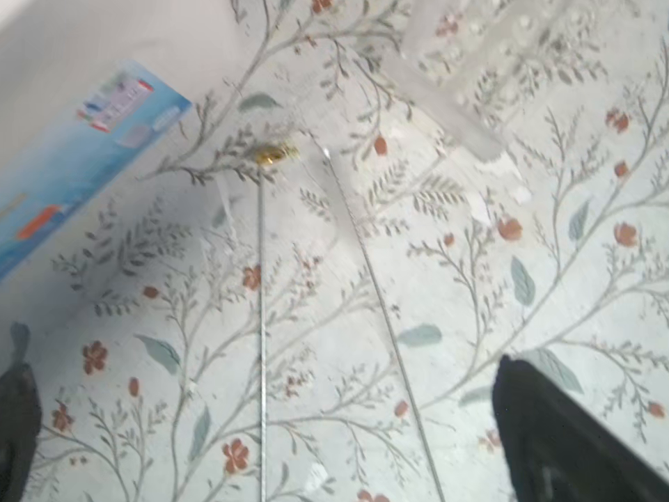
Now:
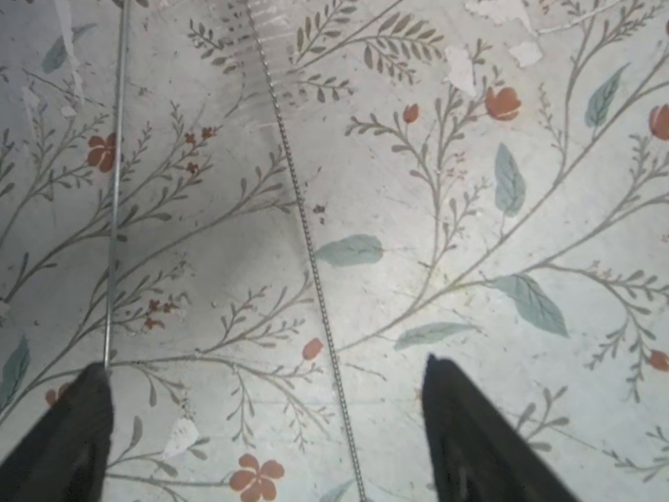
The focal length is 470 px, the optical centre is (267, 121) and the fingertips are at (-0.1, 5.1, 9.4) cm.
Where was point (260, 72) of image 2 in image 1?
[348, 219]
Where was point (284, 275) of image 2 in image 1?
[375, 355]
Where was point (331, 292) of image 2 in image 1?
[409, 366]
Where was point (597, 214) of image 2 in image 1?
[589, 302]
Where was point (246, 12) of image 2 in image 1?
[335, 181]
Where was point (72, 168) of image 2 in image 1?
[233, 289]
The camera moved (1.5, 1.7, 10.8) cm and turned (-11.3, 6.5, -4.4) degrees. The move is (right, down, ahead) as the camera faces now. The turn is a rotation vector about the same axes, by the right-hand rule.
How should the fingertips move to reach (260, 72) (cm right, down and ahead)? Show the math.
Same point in image 1: (348, 219)
Lens distortion: small, but non-square pixels can throw off triangulation
Estimated depth ≈ 17.0 cm
Right of the camera ≈ -0.2 cm
Down from the camera ≈ -1.6 cm
From the fingertips = (right, down, depth) − fingertips = (-0.2, -1.6, 17.0) − (-0.1, 5.1, 9.4) = (-0.1, -6.7, 7.6) cm
Between the fingers? no
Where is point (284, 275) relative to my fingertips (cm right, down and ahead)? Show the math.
Same point in image 1: (375, 355)
Lens distortion: small, but non-square pixels can throw off triangulation
Estimated depth ≈ 16.9 cm
Right of the camera ≈ 0.6 cm
Down from the camera ≈ 5.2 cm
From the fingertips = (right, down, depth) − fingertips = (0.6, 5.2, 16.9) − (-0.1, 5.1, 9.4) = (0.7, 0.1, 7.5) cm
Between the fingers? no
